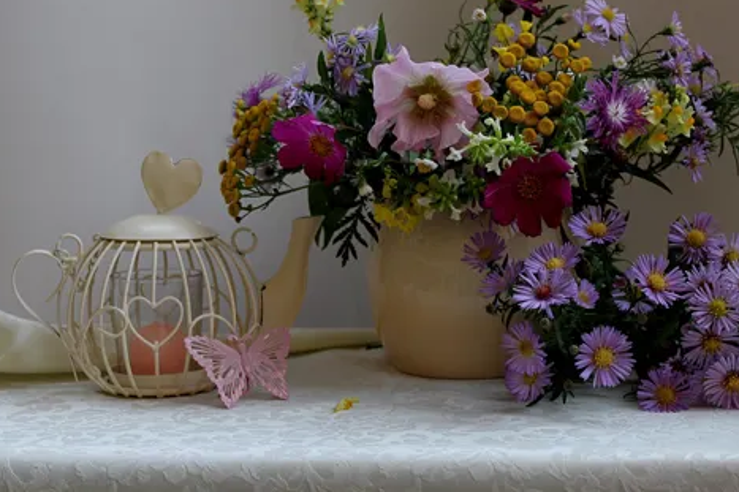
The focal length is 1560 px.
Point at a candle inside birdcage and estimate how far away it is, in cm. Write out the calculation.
Position in the image: (155, 320)
Edge pixels: (146, 374), (163, 272)
Size in the image = sqrt((163 - 146)^2 + (374 - 272)^2) = 103 px
Actual size ≈ 7.8 cm
Distance = focal length * actual size / size in the image = 1560 * 7.8 / 103 = 118.1 cm
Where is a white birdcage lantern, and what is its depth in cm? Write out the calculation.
Position in the image: (152, 291)
Edge pixels: (92, 380), (200, 168)
Size in the image = sqrt((200 - 92)^2 + (380 - 168)^2) = 238 px
Actual size ≈ 18.1 cm
Distance = focal length * actual size / size in the image = 1560 * 18.1 / 238 = 118.6 cm
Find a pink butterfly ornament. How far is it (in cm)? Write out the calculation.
Position in the image: (244, 363)
Edge pixels: (193, 358), (287, 364)
Size in the image = sqrt((287 - 193)^2 + (364 - 358)^2) = 94 px
Actual size ≈ 7.0 cm
Distance = focal length * actual size / size in the image = 1560 * 7.0 / 94 = 116.2 cm
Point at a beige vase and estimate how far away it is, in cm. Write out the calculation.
Position in the image: (437, 301)
Edge pixels: (421, 223), (451, 378)
Size in the image = sqrt((451 - 421)^2 + (378 - 223)^2) = 158 px
Actual size ≈ 12.1 cm
Distance = focal length * actual size / size in the image = 1560 * 12.1 / 158 = 119.5 cm
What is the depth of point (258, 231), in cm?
142.1
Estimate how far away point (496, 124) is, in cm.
111.6
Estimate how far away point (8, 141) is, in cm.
140.8
